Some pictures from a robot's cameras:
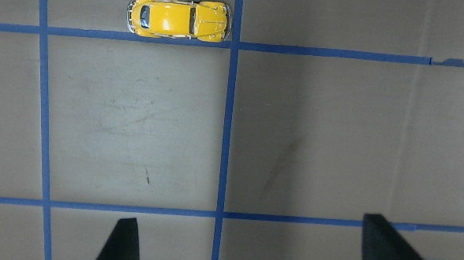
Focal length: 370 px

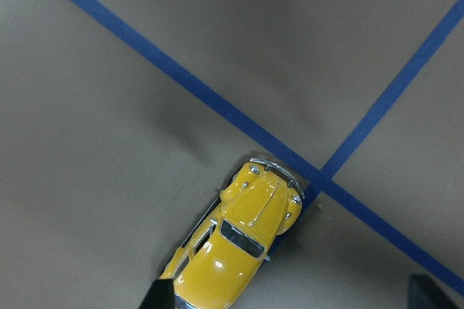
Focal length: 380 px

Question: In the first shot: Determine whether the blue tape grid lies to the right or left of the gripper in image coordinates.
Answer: left

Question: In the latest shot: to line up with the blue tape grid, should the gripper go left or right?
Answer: right

